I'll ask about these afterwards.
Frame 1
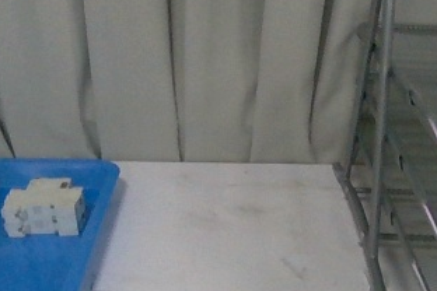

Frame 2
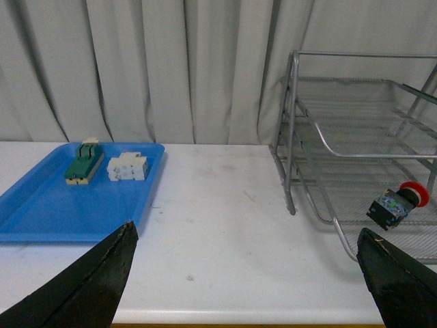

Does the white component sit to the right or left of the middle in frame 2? left
